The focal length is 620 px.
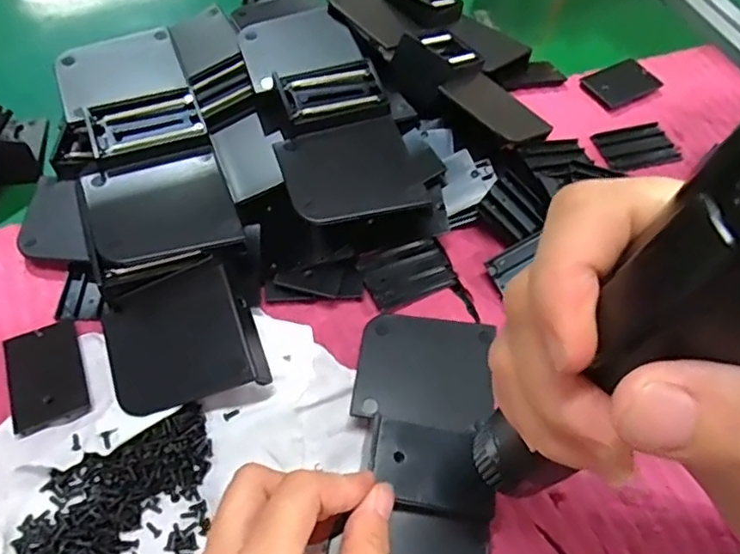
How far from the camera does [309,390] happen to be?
0.321m

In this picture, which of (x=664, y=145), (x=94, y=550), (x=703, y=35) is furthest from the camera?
(x=703, y=35)

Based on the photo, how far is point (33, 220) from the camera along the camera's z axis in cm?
35.4

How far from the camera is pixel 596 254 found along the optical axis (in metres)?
0.138

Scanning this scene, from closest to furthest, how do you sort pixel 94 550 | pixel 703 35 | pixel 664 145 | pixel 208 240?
1. pixel 94 550
2. pixel 208 240
3. pixel 664 145
4. pixel 703 35

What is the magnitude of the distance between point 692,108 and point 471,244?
0.717 ft

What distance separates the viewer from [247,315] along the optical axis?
1.050 ft

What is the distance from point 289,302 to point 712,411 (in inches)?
10.05

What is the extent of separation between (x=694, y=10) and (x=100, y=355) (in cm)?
55.5

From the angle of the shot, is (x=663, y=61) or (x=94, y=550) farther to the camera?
(x=663, y=61)

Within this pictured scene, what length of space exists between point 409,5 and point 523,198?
178mm

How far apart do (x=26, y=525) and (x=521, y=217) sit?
30.3cm

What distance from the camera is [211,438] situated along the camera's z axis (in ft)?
0.996

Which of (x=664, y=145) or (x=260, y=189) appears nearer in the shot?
(x=260, y=189)

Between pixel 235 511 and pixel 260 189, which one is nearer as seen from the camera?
pixel 235 511

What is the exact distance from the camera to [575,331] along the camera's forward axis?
136 mm

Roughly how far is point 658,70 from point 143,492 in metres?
0.459

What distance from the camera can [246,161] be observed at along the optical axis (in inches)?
15.08

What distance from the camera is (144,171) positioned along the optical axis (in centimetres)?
32.5

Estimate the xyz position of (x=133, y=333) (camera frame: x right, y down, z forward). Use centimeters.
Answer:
(-12.3, 3.0, 32.3)

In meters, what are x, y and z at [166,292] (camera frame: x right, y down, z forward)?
(-0.109, 0.008, 0.332)

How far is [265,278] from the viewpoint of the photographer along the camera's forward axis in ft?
1.139

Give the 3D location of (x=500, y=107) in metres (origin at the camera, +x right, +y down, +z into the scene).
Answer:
(0.089, -0.116, 0.423)
